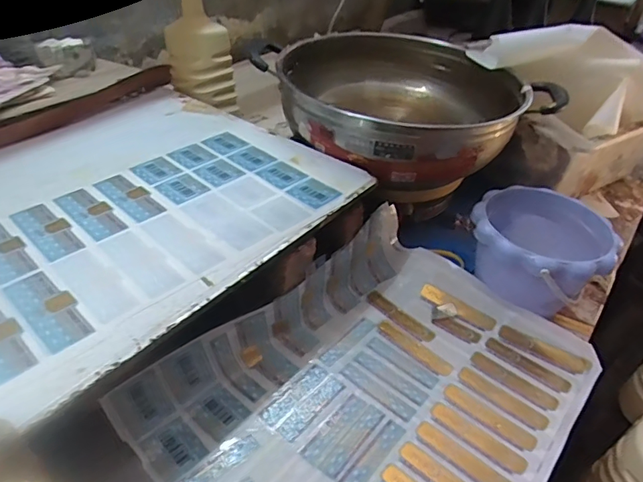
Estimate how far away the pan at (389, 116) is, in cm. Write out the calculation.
Edge pixels: (248, 48), (504, 149)
Actual span ≈ 37.7 cm
Span in pixels = √((504 - 248)² + (149 - 48)²) = 275 px
Focal length ≈ 500 px
Depth = focal length × actual span / span in pixels = 500 × 37.7 / 275 = 68.5 cm
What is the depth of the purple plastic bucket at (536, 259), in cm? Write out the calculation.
Edge pixels: (476, 245), (622, 245)
Actual span ≈ 17.8 cm
Span in pixels = 622 - 476 = 146 px
Depth = focal length × actual span / span in pixels = 500 × 17.8 / 146 = 61.0 cm
